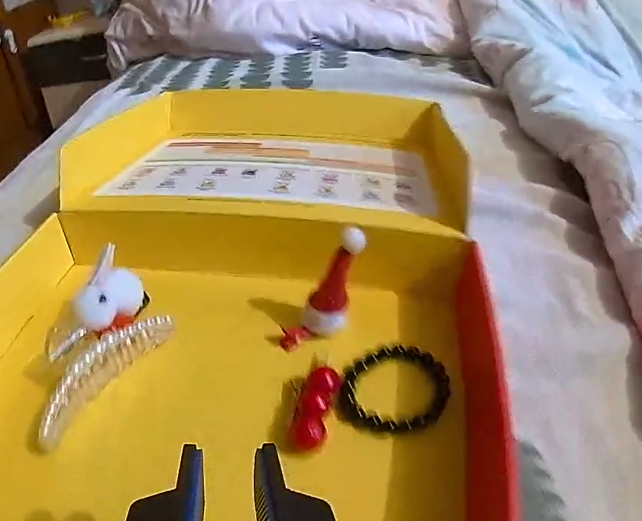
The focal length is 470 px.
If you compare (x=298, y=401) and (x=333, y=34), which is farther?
(x=333, y=34)

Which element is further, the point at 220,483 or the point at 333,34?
the point at 333,34

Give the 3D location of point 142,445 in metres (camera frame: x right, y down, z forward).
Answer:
(-0.096, 0.101, 0.231)

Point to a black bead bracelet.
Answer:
(397,390)

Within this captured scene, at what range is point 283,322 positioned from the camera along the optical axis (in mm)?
315

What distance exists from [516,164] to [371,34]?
42.7 centimetres

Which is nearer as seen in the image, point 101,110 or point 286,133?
point 286,133

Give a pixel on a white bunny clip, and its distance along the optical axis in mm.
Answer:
[106, 302], 273 mm

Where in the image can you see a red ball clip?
[312,413]

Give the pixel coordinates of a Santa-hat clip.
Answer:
(332, 299)

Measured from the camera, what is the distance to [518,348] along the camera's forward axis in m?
0.31

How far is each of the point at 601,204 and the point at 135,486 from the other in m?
0.46

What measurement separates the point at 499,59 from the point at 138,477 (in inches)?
30.79

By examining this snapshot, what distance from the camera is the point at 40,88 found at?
139.1cm

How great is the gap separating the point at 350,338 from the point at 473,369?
3.31 inches

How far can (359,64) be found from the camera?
2.479 feet

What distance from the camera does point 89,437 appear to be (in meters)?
0.23

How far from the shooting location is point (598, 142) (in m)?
0.42

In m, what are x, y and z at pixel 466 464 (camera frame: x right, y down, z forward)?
(0.083, 0.104, 0.231)

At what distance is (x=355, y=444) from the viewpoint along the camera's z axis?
238 mm

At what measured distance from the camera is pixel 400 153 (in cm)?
49.1
